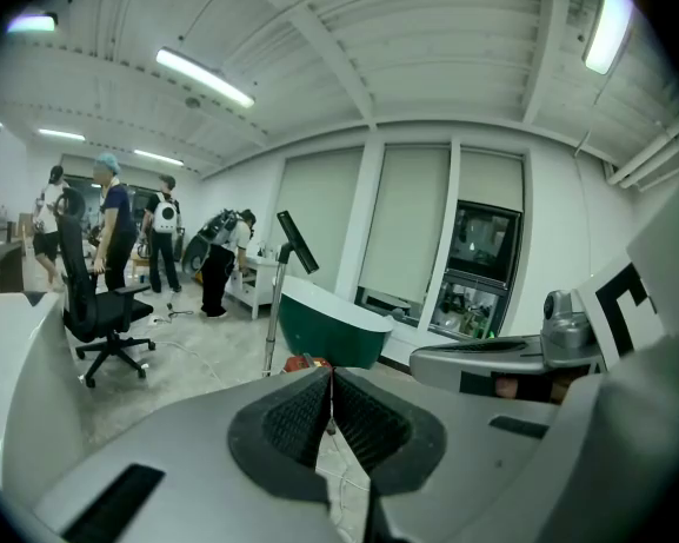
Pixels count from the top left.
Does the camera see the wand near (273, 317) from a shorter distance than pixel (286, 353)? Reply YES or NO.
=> YES
